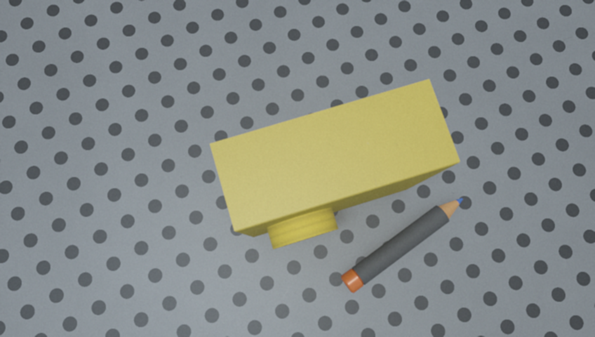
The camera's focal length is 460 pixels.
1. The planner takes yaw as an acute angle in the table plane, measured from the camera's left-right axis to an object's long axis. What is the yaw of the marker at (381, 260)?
about 35°
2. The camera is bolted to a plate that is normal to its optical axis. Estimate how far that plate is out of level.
about 10°
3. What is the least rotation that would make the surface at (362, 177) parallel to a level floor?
about 0°
